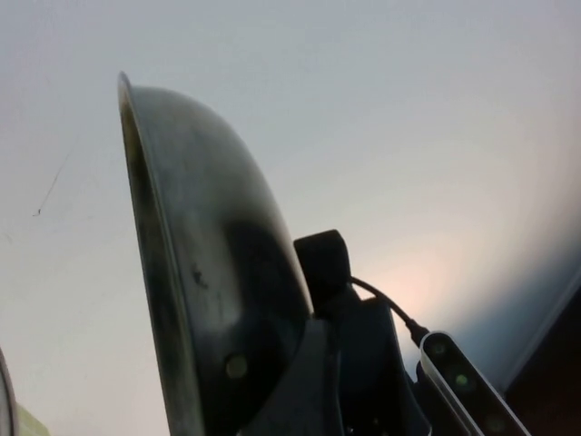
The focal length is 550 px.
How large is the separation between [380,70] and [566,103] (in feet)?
1.464

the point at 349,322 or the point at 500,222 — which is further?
the point at 500,222

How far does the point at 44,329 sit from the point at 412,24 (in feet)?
2.102

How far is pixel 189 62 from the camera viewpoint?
59.6 centimetres

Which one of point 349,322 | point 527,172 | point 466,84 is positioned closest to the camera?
point 349,322

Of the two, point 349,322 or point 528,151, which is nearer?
point 349,322

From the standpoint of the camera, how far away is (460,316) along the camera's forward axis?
51.62 inches

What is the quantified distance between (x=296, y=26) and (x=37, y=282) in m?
0.455

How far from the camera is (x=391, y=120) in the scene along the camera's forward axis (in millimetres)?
793

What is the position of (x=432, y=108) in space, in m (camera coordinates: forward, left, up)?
(0.818, -0.216, 0.174)

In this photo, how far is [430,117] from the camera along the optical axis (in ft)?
2.719

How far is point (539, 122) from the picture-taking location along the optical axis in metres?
0.970

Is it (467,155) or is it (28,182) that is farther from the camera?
(467,155)

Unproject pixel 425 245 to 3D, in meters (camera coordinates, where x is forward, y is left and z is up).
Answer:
(1.042, -0.262, -0.039)

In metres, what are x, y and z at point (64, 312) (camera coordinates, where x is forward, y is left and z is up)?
(0.764, 0.307, -0.121)

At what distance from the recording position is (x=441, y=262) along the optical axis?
1.113 metres

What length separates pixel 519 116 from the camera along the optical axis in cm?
93.2

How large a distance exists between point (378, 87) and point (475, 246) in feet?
1.731

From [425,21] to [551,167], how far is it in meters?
0.522

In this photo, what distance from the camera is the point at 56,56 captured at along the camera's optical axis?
1.759 feet

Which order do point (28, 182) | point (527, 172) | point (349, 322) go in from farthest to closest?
point (527, 172) > point (28, 182) > point (349, 322)

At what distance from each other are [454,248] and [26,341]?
780mm

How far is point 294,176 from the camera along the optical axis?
0.775 meters
